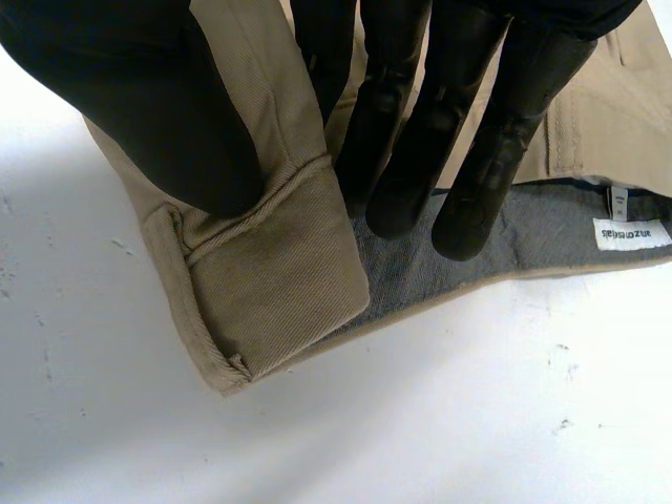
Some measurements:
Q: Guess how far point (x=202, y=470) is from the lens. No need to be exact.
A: 13 cm
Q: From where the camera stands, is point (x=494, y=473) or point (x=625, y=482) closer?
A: Point (x=494, y=473)
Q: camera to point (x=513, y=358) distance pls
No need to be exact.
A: 18 cm
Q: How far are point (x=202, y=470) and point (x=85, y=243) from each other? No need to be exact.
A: 8 cm
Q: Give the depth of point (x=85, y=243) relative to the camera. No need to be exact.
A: 12 cm
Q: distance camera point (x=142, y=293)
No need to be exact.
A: 13 cm
